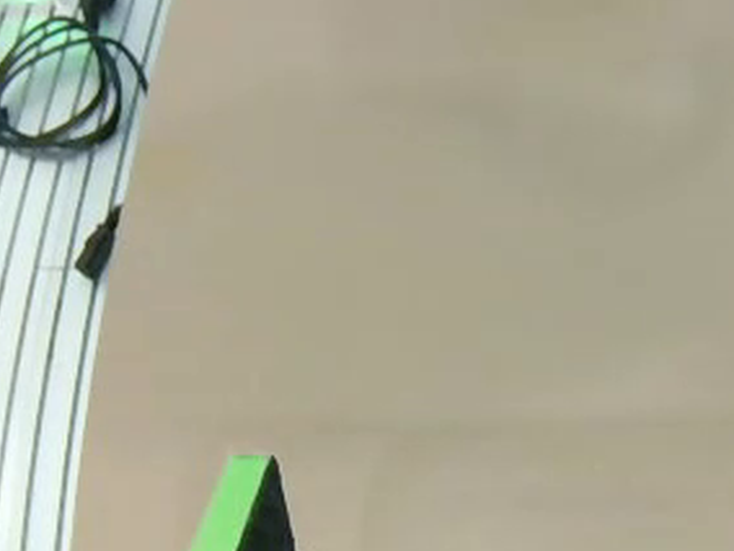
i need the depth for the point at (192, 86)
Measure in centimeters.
66.2 cm
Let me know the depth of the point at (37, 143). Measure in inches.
32.2 in
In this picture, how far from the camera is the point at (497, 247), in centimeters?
57.0 cm
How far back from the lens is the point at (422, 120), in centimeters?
61.8 cm
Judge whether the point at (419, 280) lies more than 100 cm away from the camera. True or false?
false
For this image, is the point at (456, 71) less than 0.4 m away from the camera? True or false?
false
